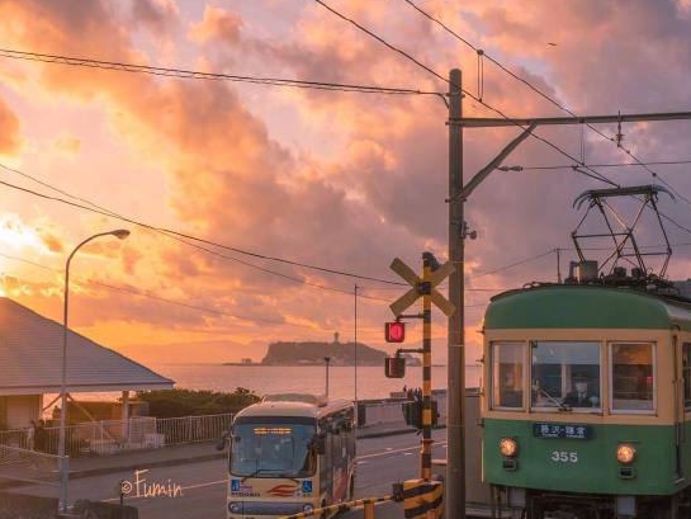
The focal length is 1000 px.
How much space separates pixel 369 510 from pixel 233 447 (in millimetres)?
7284

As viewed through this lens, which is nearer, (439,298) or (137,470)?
(439,298)

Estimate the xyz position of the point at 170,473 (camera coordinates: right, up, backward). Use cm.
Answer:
(-596, -731, -3406)

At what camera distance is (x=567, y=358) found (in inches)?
543

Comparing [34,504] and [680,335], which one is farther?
[34,504]

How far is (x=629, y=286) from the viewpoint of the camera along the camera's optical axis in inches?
605

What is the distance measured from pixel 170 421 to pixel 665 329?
3180cm

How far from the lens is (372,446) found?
1765 inches

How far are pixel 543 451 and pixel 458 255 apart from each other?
3.92 meters

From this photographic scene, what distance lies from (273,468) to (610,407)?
9.48m

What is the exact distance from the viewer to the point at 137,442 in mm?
40212

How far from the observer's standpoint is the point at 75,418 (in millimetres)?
43807

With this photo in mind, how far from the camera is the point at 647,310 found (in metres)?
13.5

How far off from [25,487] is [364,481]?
11.3 m

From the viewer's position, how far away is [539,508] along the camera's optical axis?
45.7 feet

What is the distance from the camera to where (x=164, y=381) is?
42.0 m

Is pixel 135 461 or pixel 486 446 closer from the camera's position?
pixel 486 446

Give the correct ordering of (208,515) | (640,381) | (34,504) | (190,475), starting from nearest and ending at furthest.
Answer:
(640,381), (34,504), (208,515), (190,475)

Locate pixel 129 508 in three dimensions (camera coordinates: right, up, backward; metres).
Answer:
(-4.33, -4.99, -20.06)

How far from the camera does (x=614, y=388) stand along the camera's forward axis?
44.0 feet

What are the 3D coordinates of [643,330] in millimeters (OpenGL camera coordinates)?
(4023, -959, -13424)

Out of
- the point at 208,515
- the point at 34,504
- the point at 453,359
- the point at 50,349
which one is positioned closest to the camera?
the point at 453,359

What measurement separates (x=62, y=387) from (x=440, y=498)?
21.6 m
